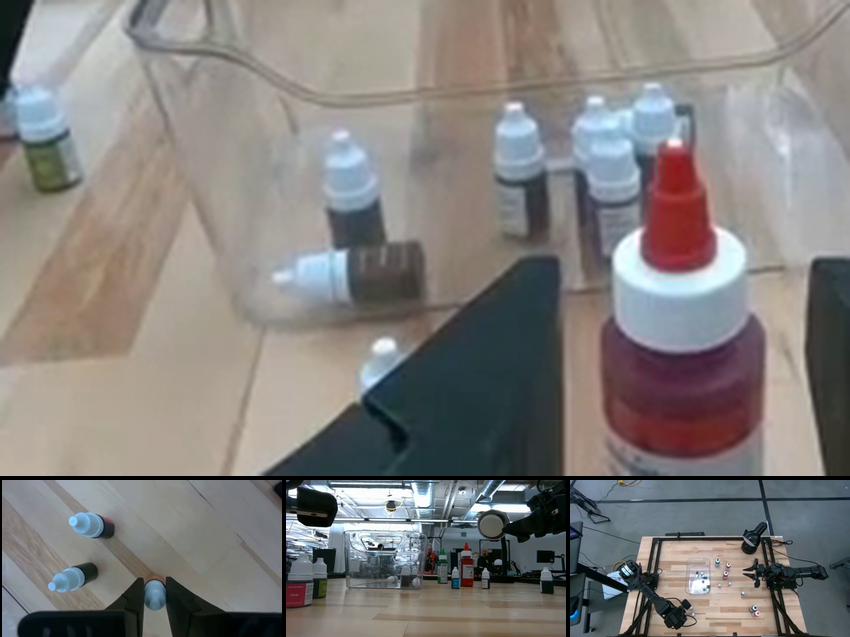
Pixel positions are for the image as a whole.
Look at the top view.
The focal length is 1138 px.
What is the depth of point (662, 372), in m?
0.224
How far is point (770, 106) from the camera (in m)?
0.349
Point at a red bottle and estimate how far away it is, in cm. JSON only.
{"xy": [676, 414], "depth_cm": 22.6}
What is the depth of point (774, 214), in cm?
37.3
